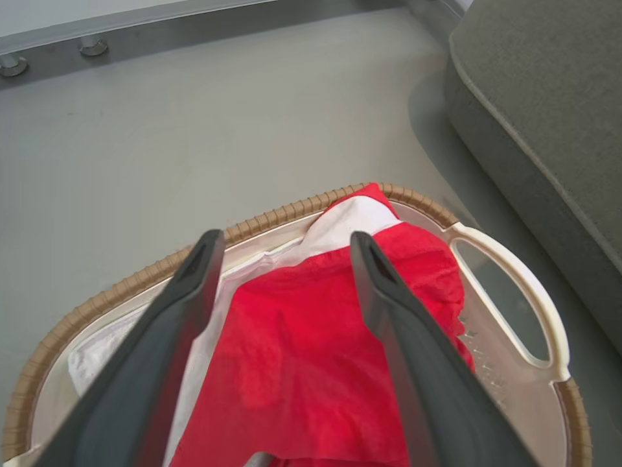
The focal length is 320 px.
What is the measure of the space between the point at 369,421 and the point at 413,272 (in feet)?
0.34

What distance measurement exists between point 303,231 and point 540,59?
26.6 cm

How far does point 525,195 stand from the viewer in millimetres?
364

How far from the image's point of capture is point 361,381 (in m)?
0.22

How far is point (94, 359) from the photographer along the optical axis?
0.17 meters

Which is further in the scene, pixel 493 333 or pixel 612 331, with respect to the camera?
pixel 612 331

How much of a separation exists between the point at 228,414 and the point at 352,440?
0.08 metres

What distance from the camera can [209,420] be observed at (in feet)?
0.67

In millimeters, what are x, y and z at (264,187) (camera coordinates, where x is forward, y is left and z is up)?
(379, 56, 56)

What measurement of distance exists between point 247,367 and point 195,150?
0.896ft

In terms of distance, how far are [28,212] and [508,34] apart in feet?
1.70

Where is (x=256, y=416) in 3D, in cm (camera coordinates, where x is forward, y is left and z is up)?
(19.3, 3.3, -11.2)

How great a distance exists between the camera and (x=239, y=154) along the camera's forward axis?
38.9 centimetres

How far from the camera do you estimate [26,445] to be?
0.437 feet

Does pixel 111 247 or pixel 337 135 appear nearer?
pixel 111 247

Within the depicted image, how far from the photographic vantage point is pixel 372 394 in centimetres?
21.8

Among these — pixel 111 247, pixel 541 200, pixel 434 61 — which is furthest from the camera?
pixel 434 61

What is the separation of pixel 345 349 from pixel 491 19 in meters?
0.34

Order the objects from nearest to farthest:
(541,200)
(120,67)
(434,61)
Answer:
1. (541,200)
2. (120,67)
3. (434,61)

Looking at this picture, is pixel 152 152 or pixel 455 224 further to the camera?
pixel 152 152

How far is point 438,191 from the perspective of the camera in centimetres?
43.5

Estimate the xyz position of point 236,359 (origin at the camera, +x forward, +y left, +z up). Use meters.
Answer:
(0.216, 0.051, -0.086)

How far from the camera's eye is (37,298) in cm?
27.9
